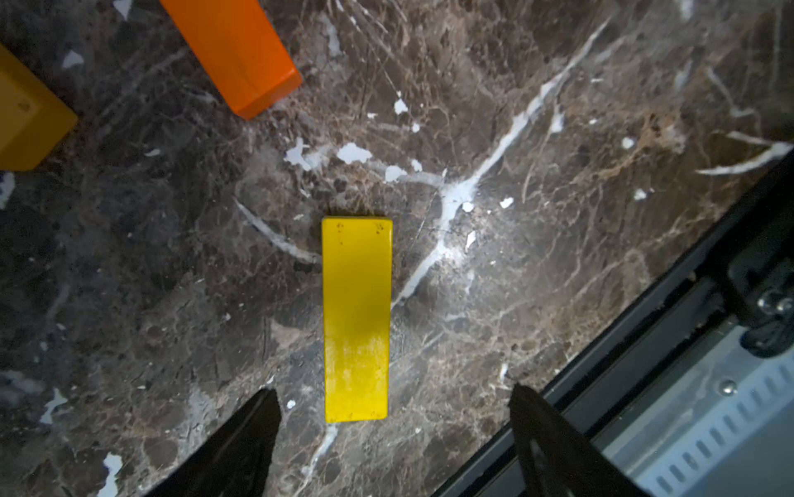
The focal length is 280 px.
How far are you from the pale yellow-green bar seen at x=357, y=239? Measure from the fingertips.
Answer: 5.8 centimetres
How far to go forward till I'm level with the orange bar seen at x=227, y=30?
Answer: 5.9 centimetres
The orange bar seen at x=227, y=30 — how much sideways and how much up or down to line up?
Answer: 5.8 centimetres left, 10.6 centimetres up
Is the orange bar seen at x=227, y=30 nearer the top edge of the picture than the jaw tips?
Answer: yes
